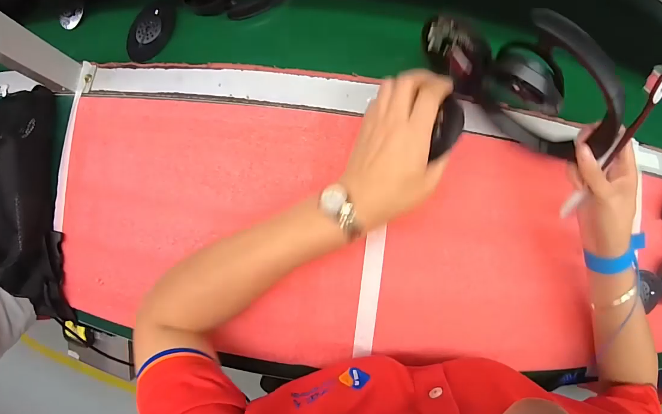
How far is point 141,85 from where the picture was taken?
0.395 m

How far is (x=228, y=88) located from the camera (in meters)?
0.391

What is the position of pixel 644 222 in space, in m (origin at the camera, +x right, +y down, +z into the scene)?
(0.423, 0.026, 0.365)

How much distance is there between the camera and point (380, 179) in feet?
0.962

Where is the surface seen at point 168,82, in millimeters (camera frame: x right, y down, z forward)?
(-199, -146, 394)

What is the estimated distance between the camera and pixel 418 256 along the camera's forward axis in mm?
372

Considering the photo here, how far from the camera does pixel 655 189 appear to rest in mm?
366

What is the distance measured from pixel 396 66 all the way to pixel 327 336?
35.1 cm

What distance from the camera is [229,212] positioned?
0.375 metres

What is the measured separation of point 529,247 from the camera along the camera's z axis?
37.2 cm

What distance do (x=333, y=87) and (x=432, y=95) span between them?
0.456 feet

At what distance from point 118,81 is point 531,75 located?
0.466 metres

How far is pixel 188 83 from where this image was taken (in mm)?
393

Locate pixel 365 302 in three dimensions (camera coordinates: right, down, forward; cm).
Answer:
(3.5, 9.9, 37.0)

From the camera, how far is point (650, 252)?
358 mm
